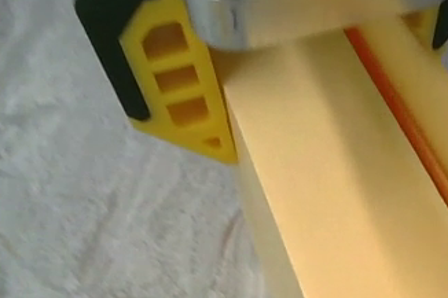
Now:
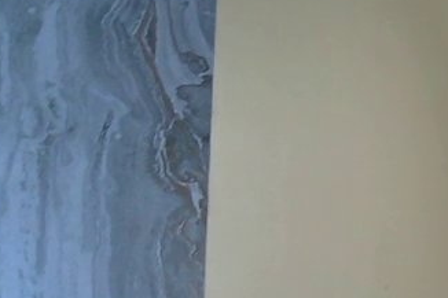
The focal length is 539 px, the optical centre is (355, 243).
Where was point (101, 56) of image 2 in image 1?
hidden
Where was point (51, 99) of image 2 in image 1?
hidden
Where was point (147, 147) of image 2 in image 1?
hidden
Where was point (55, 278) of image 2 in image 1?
out of view
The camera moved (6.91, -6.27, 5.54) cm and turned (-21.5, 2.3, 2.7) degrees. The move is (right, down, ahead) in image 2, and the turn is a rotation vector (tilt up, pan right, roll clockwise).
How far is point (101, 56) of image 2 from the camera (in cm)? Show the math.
Match in image 1: hidden, so can't triangulate
Estimated depth ≈ 17.7 cm
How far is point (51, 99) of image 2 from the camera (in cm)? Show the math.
Match in image 1: hidden, so can't triangulate
Estimated depth ≈ 17.2 cm
